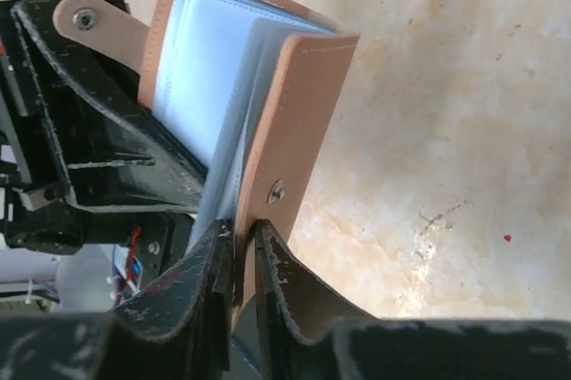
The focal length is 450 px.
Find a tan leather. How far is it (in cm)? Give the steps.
Pixel: (115, 36)
Opposite edges: (93, 48), (113, 6)
Size in pixels = sqrt((113 - 93)^2 + (48 - 6)^2) = 47 px
Real size: about 2.2 cm
Depth = focal length * real size / size in pixels = 450 * 2.2 / 47 = 21.1 cm
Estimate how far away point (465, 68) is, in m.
0.23
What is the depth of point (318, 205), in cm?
31.3
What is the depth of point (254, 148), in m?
0.13
